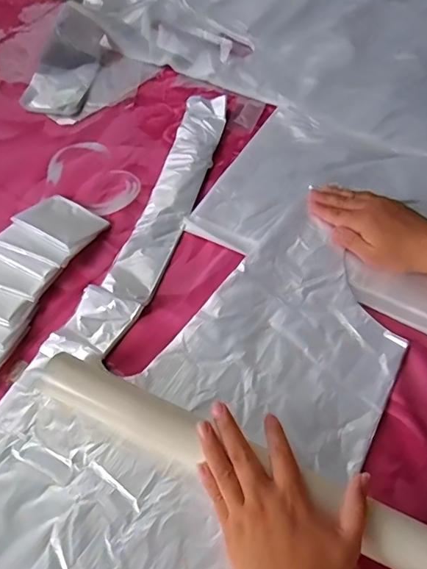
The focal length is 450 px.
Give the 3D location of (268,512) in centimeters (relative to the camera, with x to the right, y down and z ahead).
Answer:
(3.9, 15.8, 29.3)

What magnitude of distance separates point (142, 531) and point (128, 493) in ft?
0.103

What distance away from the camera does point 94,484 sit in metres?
0.361

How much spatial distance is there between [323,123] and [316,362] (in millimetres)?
331

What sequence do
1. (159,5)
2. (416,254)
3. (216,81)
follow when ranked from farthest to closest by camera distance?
(159,5), (216,81), (416,254)

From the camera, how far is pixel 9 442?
1.253 ft

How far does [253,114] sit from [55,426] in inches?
17.75

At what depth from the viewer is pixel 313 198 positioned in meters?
0.511

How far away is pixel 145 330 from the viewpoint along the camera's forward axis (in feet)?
1.466

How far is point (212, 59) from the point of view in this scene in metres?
0.655

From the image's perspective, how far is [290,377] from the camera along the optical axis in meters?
0.407

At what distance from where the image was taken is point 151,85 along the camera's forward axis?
0.660 meters

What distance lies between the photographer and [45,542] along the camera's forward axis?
33.9cm

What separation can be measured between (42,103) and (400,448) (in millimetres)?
591

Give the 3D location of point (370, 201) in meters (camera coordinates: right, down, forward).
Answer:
(0.168, -0.085, 0.476)

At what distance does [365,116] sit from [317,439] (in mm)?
435

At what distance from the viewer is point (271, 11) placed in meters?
0.717

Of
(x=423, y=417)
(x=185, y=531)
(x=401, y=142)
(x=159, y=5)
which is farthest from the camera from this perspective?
(x=159, y=5)

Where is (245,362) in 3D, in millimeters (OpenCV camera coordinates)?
(31, 75, 419)

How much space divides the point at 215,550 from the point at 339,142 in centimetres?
48.3

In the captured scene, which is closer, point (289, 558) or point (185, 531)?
point (289, 558)

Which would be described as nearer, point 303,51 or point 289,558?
point 289,558

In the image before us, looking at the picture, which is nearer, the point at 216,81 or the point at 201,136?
the point at 201,136
